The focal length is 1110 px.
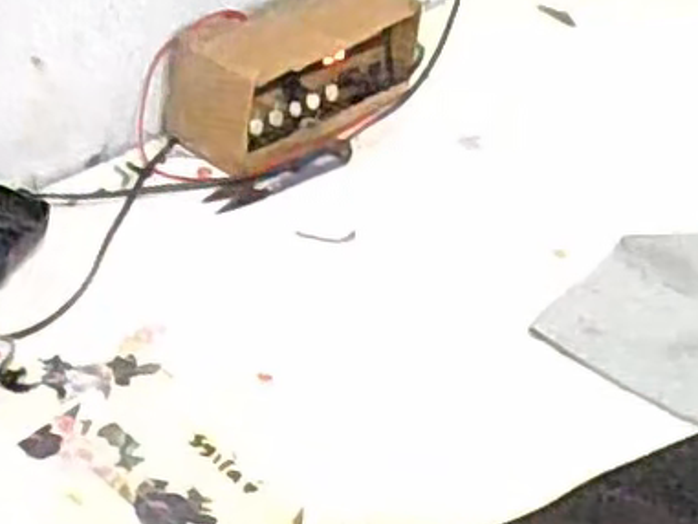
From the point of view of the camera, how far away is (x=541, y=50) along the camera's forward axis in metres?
0.883

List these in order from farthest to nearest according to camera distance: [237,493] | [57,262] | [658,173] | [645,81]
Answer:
[645,81]
[658,173]
[57,262]
[237,493]

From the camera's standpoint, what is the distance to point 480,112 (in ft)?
2.611

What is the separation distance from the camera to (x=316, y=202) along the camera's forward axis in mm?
702

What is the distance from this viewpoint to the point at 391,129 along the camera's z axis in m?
0.765

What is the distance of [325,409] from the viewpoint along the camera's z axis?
0.573 m

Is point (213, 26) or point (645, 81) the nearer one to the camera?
point (213, 26)

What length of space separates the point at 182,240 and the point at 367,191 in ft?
0.430

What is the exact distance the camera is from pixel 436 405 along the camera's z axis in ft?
1.931

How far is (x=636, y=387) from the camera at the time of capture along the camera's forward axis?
60.8cm

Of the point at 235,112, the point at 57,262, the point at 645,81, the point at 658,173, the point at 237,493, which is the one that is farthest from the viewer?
the point at 645,81

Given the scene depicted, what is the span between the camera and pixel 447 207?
712mm

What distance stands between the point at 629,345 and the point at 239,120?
26.3 cm

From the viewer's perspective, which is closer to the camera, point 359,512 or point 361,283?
point 359,512

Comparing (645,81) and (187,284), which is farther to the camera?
(645,81)

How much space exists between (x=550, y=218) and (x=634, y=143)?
124 millimetres

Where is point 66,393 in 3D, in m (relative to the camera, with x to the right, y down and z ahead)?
(-0.143, 0.067, 0.553)

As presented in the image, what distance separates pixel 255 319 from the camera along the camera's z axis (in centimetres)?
61.7

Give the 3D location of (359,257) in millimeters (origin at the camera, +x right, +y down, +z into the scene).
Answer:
(6, -3, 667)

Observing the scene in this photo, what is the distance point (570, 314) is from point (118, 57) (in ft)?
1.022

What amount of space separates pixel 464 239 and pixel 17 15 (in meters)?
0.297

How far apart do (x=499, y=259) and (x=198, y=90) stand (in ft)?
0.702

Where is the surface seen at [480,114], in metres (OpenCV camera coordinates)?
(0.092, -0.104, 0.794)
